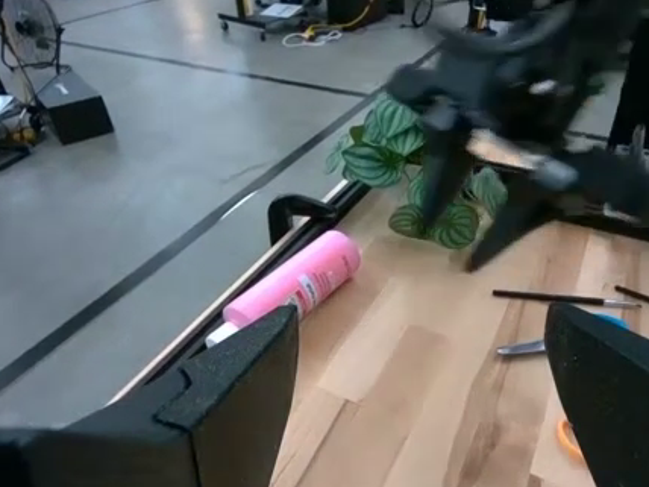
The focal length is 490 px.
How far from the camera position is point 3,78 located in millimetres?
3404

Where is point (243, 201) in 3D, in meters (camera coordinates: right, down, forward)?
(-0.360, -0.193, 2.285)

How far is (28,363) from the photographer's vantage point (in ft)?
5.337

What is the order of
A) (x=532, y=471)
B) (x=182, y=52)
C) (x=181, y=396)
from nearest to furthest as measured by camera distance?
(x=181, y=396)
(x=532, y=471)
(x=182, y=52)

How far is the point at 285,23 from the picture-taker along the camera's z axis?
4307mm

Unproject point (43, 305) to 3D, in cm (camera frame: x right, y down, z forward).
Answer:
(-98.0, 21.8, 183.7)

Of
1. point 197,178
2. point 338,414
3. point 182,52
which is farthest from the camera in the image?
point 182,52

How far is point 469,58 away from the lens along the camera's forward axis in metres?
0.236

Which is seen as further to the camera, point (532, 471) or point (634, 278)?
point (634, 278)

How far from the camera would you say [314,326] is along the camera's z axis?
1.497ft

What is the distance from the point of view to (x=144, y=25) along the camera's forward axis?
467.2 centimetres

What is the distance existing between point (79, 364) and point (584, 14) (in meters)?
1.689

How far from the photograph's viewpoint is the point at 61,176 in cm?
259.3

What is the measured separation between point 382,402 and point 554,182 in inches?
8.68

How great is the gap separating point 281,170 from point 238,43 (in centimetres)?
221.7

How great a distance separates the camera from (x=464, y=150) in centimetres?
31.7

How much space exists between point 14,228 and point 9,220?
87 mm

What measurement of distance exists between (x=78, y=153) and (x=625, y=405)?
10.077ft

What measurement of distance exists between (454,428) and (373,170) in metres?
0.280

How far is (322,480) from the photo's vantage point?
342mm

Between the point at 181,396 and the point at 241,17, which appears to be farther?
the point at 241,17

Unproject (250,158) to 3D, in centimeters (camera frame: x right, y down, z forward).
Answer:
(-37.3, -44.1, 260.6)
